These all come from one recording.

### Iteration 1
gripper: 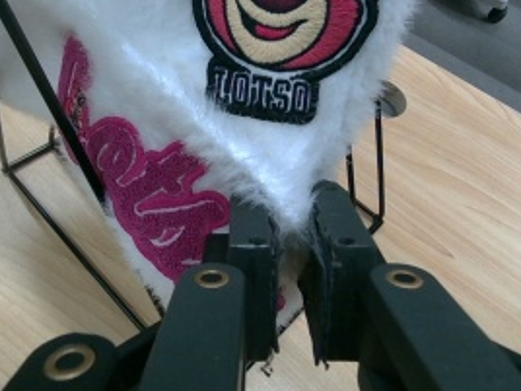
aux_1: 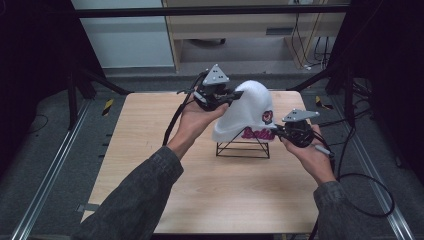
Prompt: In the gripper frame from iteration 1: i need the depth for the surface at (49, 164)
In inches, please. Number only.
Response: 10.6


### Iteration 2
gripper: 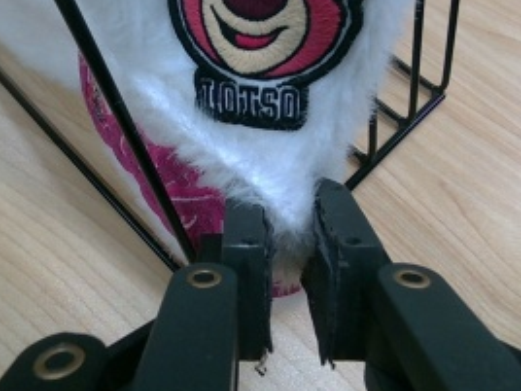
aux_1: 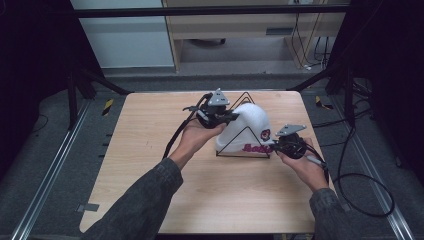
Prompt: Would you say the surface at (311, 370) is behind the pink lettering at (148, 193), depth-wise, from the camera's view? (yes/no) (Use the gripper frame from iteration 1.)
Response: yes

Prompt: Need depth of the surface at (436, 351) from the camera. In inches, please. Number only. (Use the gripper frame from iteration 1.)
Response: 2.1

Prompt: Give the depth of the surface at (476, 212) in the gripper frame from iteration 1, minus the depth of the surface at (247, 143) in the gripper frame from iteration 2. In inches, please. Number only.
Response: 8.5

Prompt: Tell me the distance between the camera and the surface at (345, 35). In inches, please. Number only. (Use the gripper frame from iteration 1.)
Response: 3.3

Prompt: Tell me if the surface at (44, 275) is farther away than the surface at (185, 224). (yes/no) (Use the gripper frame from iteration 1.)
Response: yes

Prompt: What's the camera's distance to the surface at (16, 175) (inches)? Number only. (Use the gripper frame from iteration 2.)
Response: 6.5

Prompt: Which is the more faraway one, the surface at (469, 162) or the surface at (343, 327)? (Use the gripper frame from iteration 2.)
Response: surface at (469, 162)

